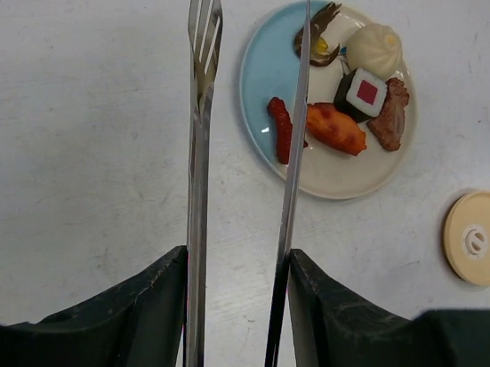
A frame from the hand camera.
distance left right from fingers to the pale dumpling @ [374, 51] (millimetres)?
128 right

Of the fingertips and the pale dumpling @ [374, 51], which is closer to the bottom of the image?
the fingertips

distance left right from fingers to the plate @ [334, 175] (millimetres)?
92 right

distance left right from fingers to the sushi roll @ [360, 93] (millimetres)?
114 right

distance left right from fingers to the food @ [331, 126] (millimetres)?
83 right

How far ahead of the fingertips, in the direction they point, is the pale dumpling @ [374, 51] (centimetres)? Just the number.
26.7

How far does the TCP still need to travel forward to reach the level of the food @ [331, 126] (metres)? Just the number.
0.203

